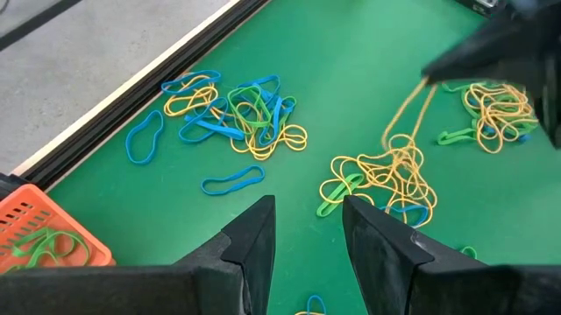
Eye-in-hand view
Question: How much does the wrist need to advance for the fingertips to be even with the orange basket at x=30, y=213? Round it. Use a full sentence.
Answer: The approach depth from the fingertips to the orange basket at x=30, y=213 is about 0.14m.

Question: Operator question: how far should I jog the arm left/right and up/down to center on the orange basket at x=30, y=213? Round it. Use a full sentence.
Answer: To line the gripper up with the orange basket at x=30, y=213, it should move 0.26m to the left and 0.09m down.

